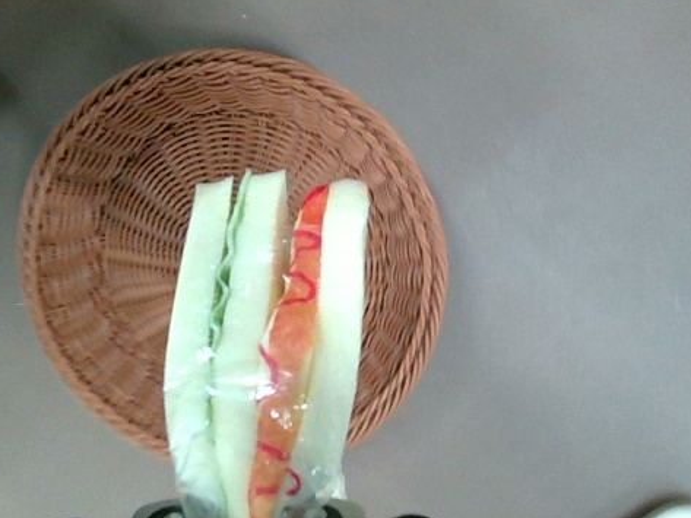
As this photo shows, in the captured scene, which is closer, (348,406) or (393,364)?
(348,406)

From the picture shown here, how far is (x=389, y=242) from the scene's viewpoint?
396mm

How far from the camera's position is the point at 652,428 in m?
0.43

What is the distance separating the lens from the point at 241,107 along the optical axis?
38.5 centimetres

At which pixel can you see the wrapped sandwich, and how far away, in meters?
[268,375], 0.124 meters

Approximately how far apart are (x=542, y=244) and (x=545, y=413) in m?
0.13

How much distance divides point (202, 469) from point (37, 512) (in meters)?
0.49

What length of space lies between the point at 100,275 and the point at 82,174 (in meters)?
0.08

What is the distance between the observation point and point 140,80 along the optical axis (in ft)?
1.14

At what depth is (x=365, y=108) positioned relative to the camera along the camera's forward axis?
342mm

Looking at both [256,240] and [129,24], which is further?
[129,24]

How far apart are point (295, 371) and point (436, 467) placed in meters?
0.37

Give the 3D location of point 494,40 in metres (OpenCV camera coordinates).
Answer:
(0.100, -0.147, 0.379)

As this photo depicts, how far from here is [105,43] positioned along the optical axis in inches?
15.68

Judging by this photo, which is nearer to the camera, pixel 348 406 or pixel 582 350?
pixel 348 406

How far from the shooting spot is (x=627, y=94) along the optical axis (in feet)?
1.25

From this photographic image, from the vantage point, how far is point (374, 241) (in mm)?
402

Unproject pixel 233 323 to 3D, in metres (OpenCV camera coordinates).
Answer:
(-0.026, 0.015, 0.129)
